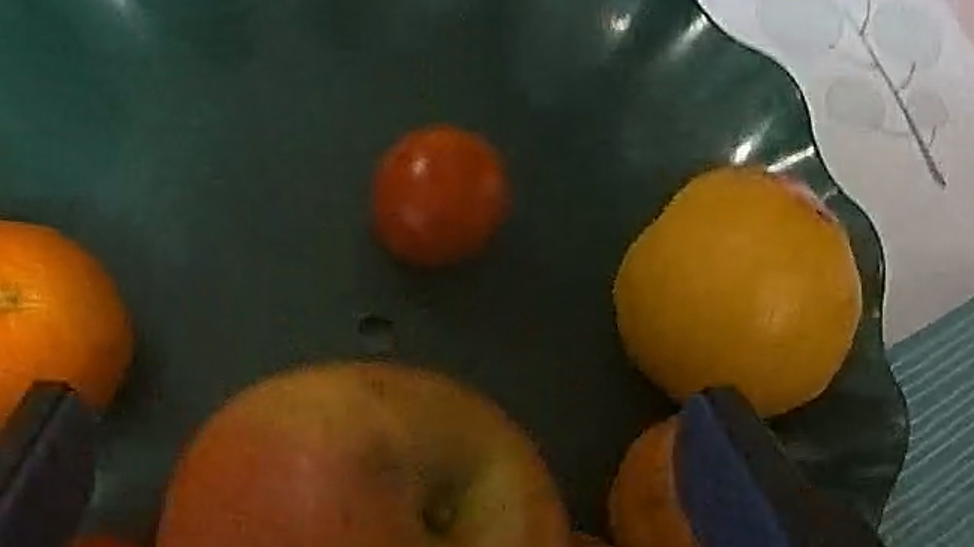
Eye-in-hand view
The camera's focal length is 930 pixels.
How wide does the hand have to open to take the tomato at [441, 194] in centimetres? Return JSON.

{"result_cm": 2.8}

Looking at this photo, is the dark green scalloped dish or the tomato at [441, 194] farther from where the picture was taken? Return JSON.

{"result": "dark green scalloped dish"}

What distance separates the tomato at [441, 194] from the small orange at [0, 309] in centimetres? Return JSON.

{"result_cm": 8.7}

